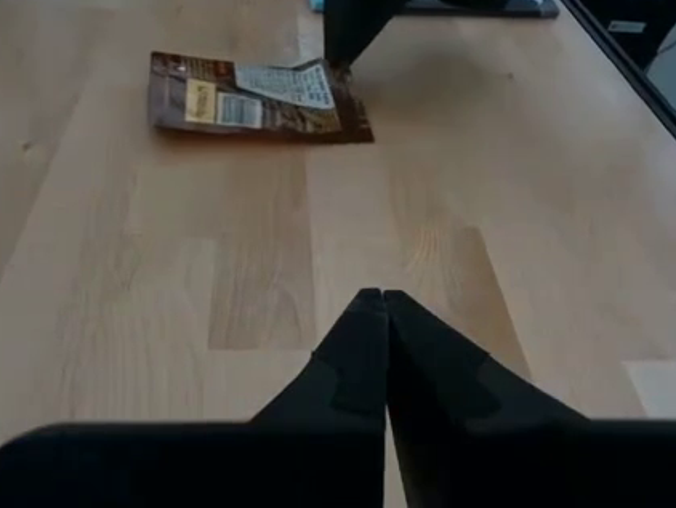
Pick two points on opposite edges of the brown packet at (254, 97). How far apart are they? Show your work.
True size ≈ 12.7 cm
Endpoints: (149, 92), (361, 103)
Apparent size = √((361 − 149)² + (103 − 92)²) = 212 px
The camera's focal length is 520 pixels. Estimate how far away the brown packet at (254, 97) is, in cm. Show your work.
Depth = focal length × true size ÷ apparent size = 520 × 12.7 ÷ 212 = 31.2 cm
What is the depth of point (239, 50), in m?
0.352
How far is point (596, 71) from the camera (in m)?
0.392
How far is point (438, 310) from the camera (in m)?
0.227
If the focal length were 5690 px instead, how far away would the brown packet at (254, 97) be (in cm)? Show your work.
Depth = focal length × true size ÷ apparent size = 5690 × 12.7 ÷ 212 = 340.9 cm
